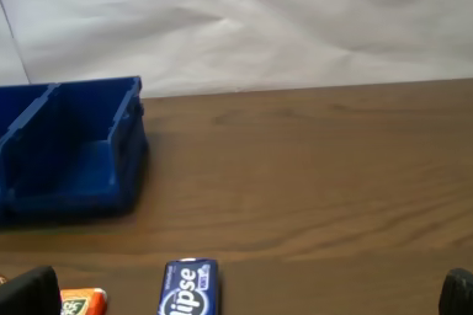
Query: Along the direction of approach, how far does the blue pack seen at 187,313 lie ahead of the tips?
Result: About 0.102 m.
Query: The orange box seen at 84,307 within 0.1 m of the fingers' ends? Write 1 for yes and 0 for no.
Result: 0
Query: wrist camera: gripper needs up or down to point at the blue pack seen at 187,313?
Result: Down.
Query: How far left or right should I steer the arm to line up with the blue pack seen at 187,313?
Result: 0.044 m left.
